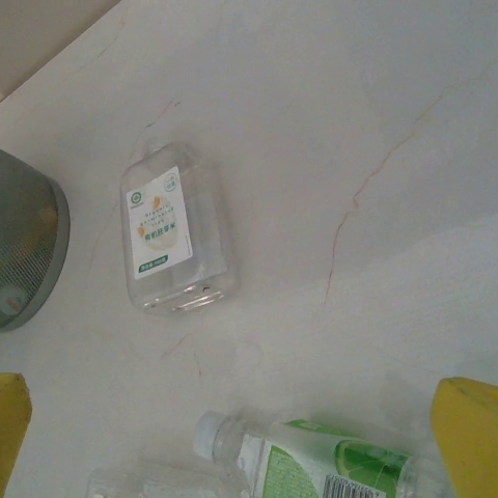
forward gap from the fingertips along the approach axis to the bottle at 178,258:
22 cm
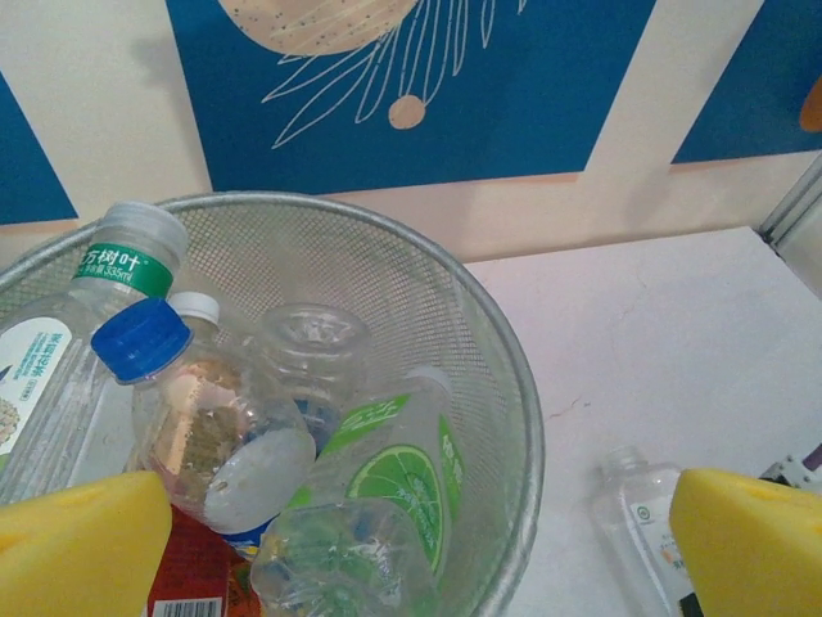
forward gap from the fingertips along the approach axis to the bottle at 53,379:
8 cm
